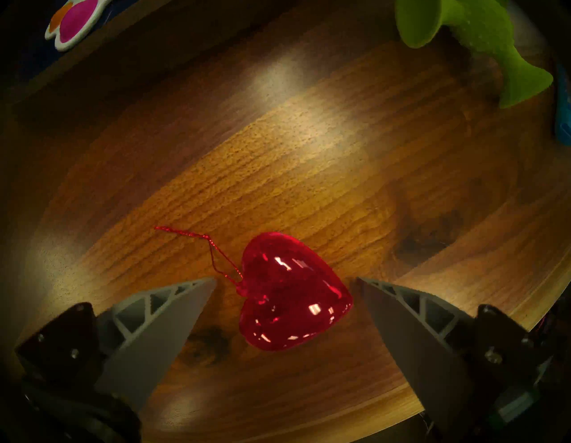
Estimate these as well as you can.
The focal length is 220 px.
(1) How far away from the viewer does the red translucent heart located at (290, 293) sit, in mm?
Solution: Close to 107mm.
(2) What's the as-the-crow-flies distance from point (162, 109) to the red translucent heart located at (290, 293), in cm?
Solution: About 13.2cm apart.
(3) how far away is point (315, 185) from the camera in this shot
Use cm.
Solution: That's 12.4cm.
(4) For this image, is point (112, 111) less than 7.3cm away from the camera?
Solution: no
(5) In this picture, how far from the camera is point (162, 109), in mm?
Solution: Roughly 121mm from the viewpoint.
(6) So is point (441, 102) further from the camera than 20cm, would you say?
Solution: no
